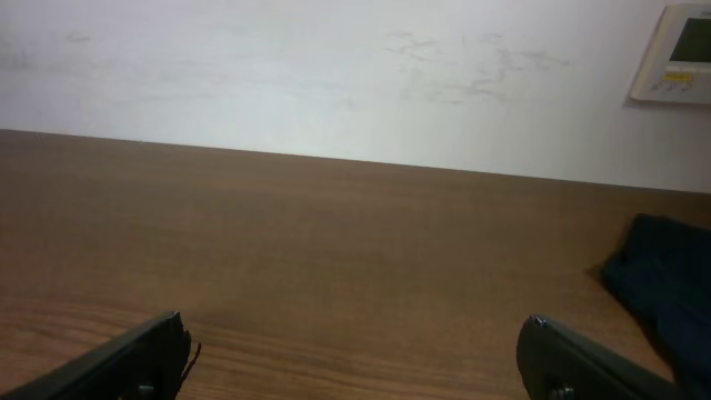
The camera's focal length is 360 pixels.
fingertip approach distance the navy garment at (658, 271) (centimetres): 22.9
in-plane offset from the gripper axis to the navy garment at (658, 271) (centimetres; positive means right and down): [30.8, 14.6]
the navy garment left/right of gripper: right
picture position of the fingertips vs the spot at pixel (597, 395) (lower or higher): higher
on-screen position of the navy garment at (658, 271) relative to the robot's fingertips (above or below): above
